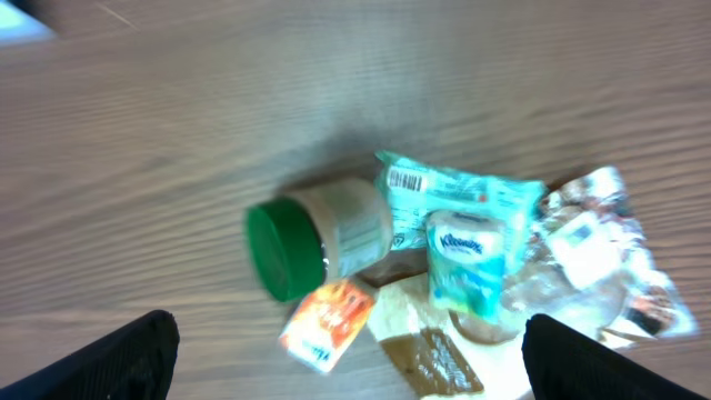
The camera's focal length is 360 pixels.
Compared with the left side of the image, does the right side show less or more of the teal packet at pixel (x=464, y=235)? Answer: more
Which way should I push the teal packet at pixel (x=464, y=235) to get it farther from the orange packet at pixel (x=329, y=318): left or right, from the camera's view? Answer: right
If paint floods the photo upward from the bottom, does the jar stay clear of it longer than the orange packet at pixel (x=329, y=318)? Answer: yes
